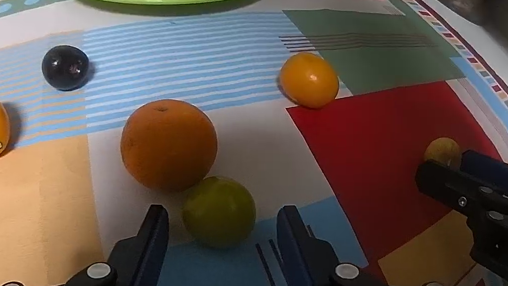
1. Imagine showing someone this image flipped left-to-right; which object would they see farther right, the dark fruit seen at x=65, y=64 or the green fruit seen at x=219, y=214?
the dark fruit
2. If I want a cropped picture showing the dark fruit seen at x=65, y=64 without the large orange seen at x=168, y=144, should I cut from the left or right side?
right
